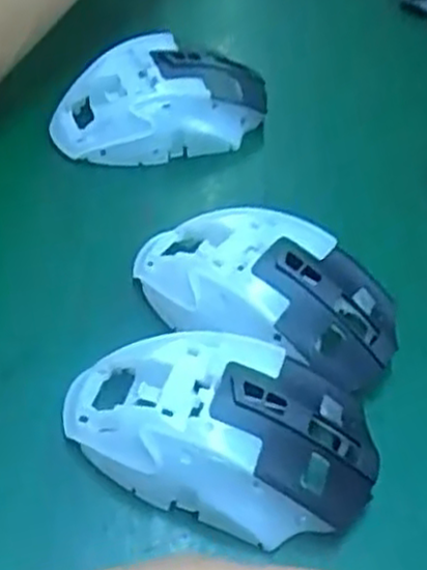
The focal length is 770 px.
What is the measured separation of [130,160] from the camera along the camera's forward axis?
15.84 inches

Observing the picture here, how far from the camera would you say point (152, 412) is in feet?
0.894

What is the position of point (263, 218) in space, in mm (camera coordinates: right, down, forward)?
(21, -28, 340)

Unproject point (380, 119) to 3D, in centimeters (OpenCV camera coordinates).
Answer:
(9.3, -9.2, 45.7)

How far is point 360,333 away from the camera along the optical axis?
12.62 inches

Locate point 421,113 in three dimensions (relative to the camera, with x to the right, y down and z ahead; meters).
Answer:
(0.116, -0.096, 0.462)

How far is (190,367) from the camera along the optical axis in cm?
28.4

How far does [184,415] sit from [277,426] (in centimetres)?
3.3

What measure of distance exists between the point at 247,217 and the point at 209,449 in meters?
0.114

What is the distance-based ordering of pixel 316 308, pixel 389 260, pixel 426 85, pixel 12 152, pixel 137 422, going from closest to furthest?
1. pixel 137 422
2. pixel 316 308
3. pixel 389 260
4. pixel 12 152
5. pixel 426 85

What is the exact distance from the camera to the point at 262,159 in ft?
1.375

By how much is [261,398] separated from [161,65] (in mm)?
203

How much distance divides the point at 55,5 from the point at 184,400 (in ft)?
0.777

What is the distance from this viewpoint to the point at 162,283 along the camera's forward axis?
33.2 cm

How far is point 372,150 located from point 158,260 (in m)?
0.154

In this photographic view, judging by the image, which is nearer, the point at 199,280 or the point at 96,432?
the point at 96,432

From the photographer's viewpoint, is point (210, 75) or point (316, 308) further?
point (210, 75)

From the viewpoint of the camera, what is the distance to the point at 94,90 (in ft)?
1.346

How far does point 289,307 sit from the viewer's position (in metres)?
0.312

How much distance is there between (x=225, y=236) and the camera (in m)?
0.334

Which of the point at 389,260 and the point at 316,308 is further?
the point at 389,260

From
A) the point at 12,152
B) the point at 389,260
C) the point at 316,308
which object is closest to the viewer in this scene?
the point at 316,308

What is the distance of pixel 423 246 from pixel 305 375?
0.120m
